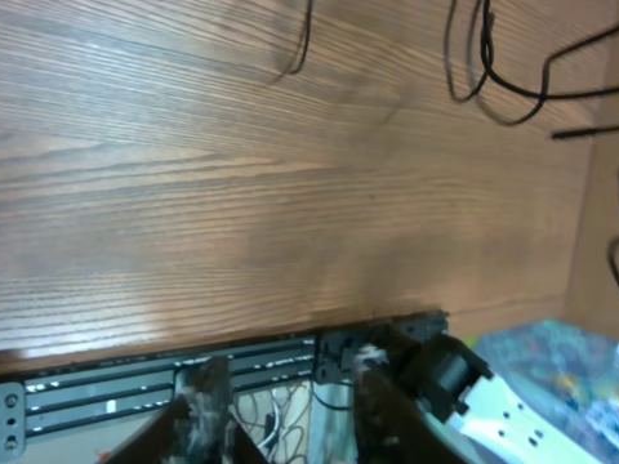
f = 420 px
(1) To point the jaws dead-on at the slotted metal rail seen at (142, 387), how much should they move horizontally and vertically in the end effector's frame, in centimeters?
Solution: left 15.2 and down 24.3
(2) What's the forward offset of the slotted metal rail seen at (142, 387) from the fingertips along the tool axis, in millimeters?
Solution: 228
